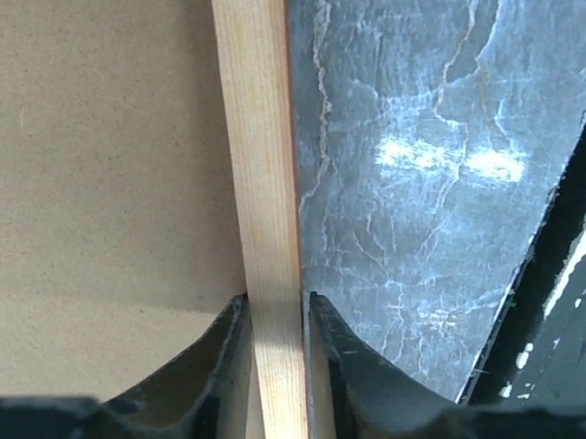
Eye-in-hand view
pixel (585, 89) distance from lens: 0.127m
camera proximity pixel (209, 80) vs pixel (357, 263): Pixel (209, 80)
distance from camera to pixel (154, 44): 0.123m
camera-to-pixel (438, 86) distance: 0.128m
pixel (239, 301) distance from viewpoint: 0.137m
